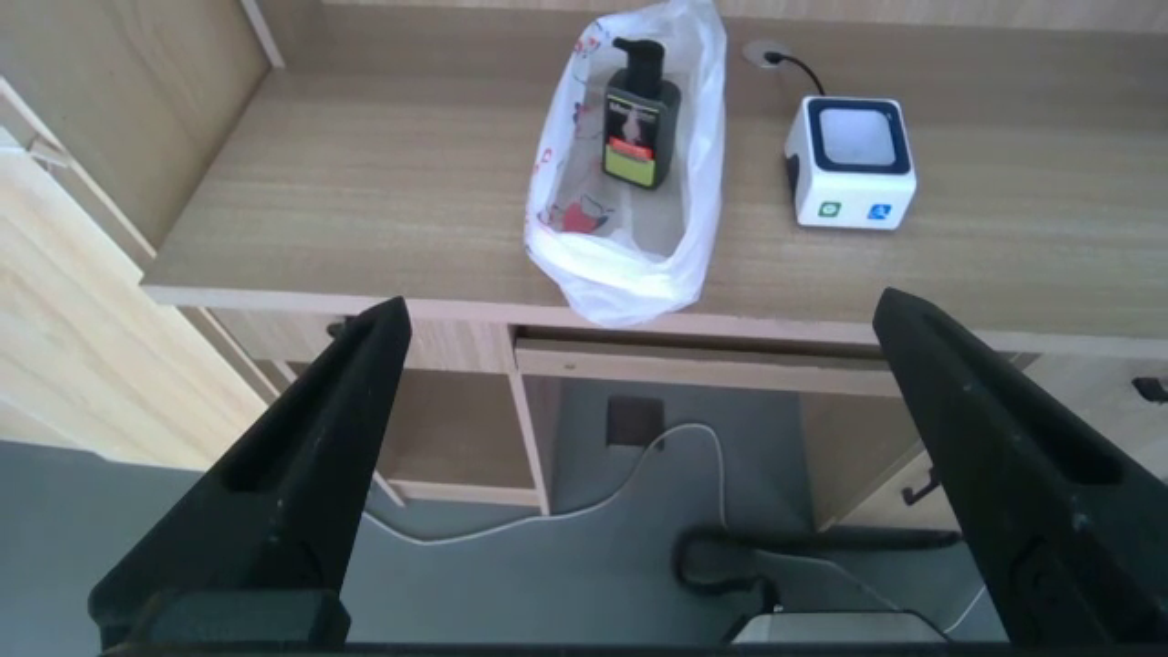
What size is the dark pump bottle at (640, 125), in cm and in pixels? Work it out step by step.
True size ~ 13.0 cm
Endpoints: (637, 184), (646, 40)
Size in pixels = sqrt((646 - 637)**2 + (184 - 40)**2) = 144 px
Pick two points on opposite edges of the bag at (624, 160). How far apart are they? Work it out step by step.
True size ~ 15.2 cm
Endpoints: (537, 155), (720, 167)
Size in pixels = sqrt((720 - 537)**2 + (167 - 155)**2) = 183 px
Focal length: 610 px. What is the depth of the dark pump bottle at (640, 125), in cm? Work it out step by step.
Depth = focal length * true size / size in pixels = 610 * 13.0 / 144 = 55.1 cm
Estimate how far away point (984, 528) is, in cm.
9.3
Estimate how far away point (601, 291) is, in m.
0.47
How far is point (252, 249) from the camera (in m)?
0.55
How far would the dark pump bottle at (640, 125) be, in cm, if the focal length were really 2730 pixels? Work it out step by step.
Depth = focal length * true size / size in pixels = 2730 * 13.0 / 144 = 246.5 cm
